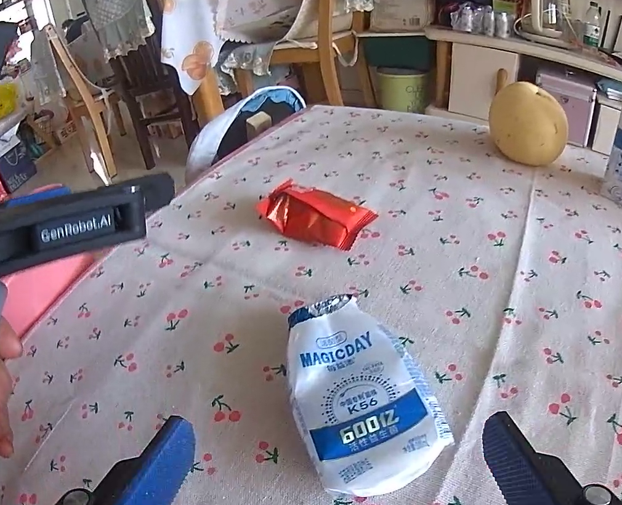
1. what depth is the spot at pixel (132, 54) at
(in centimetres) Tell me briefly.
It's about 127.2 centimetres away.
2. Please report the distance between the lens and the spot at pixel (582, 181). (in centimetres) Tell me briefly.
I'd say 28.9 centimetres.
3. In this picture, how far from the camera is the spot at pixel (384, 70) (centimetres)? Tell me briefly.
145.4 centimetres or so.
